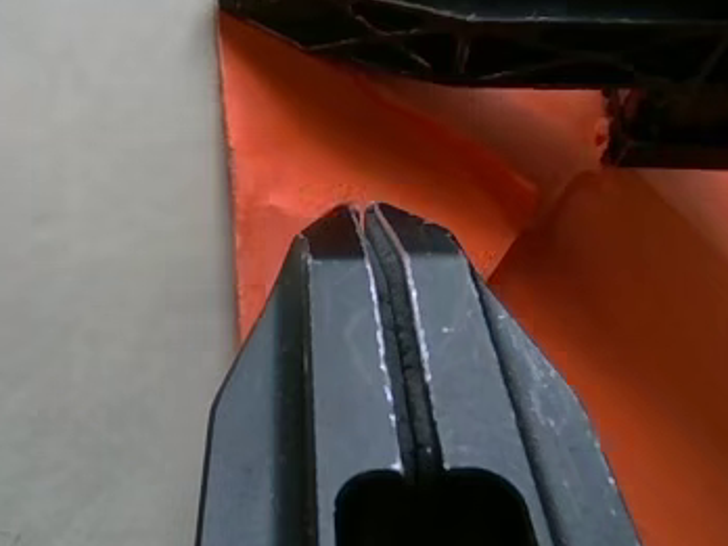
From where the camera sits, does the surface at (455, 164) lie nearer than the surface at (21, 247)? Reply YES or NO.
NO.
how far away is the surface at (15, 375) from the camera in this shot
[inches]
3.8
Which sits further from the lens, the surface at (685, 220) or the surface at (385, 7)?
surface at (685, 220)
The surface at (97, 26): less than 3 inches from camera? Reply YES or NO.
NO.
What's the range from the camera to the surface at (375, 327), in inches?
2.8
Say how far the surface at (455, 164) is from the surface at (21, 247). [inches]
2.5
